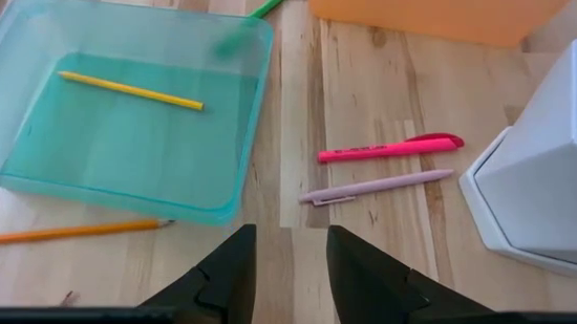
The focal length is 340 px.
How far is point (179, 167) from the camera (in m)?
0.32
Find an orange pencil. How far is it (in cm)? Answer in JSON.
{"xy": [61, 235], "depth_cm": 30.0}
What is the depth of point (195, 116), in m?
0.34
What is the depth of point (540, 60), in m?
0.36
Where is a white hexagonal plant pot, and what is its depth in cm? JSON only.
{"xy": [548, 191], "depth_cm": 20.8}
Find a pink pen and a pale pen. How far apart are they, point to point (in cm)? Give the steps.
Pink pen: at (389, 150), depth ≈ 31.8 cm
Pale pen: at (375, 188), depth ≈ 30.8 cm
Difference across the image ≈ 3.9 cm
Depth difference = 31.8 − 30.8 = 1.0 cm
Straight-line distance = √(difference across the image² + depth difference²) = √(3.9² + 1.0²) = 4.0 cm
